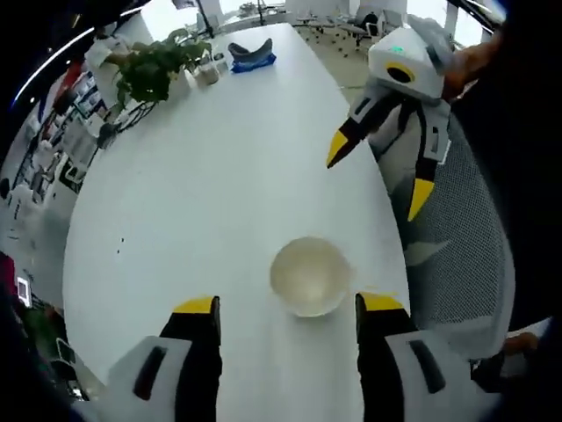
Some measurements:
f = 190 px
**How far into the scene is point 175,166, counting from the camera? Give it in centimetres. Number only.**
39

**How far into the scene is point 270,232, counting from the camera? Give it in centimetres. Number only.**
30

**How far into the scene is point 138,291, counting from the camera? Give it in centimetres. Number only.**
27

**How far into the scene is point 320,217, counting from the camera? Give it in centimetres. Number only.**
30

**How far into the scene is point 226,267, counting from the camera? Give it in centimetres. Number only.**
28

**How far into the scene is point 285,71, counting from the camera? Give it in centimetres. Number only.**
51

